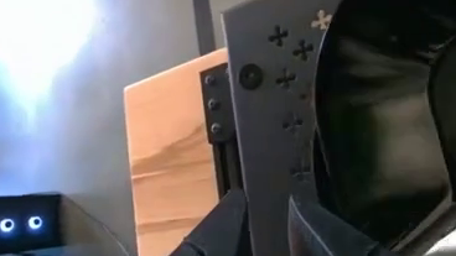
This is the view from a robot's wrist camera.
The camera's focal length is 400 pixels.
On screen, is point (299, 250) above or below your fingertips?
In the frame, point (299, 250) is below the fingertips.
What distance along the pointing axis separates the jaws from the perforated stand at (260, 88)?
Around 4.6 cm to go.
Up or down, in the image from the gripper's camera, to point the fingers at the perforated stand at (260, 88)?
Shift up.
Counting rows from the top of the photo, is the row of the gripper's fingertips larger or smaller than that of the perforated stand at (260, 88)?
The row number is larger for the gripper's fingertips.
